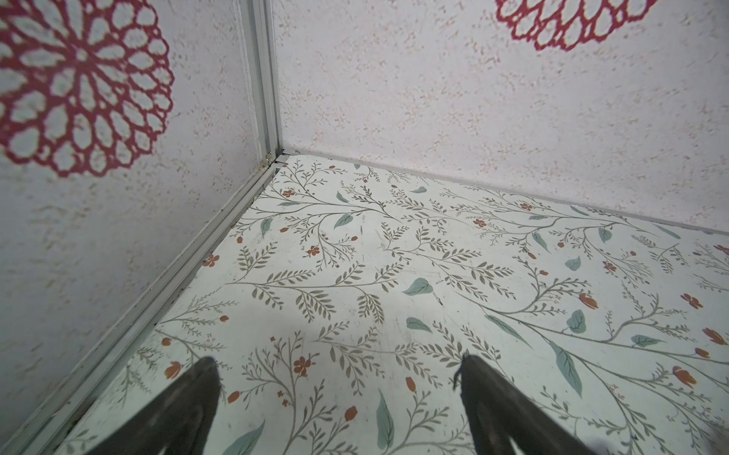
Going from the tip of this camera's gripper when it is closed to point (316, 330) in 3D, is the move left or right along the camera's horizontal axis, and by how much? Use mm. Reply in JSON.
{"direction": "left", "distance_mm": 23}

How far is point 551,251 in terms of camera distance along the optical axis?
0.309m

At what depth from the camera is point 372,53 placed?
0.369m

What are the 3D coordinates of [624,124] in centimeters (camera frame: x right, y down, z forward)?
(38.7, -12.9, 35.1)

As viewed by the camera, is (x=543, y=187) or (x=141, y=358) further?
(x=543, y=187)

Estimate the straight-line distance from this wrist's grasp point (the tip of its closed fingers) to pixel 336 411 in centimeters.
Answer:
11.6

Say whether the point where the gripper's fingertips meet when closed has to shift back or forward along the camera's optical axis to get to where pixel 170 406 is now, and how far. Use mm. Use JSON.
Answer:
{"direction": "back", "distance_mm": 24}

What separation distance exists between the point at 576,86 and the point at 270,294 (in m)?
0.456

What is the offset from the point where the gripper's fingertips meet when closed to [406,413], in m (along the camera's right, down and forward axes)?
(0.047, 0.077, 0.091)

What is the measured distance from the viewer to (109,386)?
0.186 m

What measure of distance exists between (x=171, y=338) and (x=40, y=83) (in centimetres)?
19.6

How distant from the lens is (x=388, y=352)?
0.704ft

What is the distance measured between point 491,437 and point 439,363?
14.2cm

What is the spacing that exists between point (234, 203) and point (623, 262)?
1.667 ft

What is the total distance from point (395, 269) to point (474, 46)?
298mm

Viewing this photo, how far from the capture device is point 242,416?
0.585 feet

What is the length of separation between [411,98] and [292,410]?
1.298 feet

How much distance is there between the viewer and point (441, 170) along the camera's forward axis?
0.448 m

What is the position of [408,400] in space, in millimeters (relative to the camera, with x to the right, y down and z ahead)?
(49, 123, 190)

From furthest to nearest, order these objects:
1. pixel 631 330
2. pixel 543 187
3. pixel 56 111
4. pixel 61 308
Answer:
pixel 543 187, pixel 631 330, pixel 61 308, pixel 56 111

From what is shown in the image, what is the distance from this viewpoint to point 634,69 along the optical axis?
0.317 metres

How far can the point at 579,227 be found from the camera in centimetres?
34.5

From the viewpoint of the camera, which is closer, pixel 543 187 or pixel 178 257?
pixel 178 257

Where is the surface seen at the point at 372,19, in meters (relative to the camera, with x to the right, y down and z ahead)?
(0.040, -0.260, 0.345)

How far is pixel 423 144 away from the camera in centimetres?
42.9

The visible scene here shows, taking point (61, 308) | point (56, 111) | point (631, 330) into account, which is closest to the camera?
point (56, 111)

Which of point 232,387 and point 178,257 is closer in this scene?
point 232,387
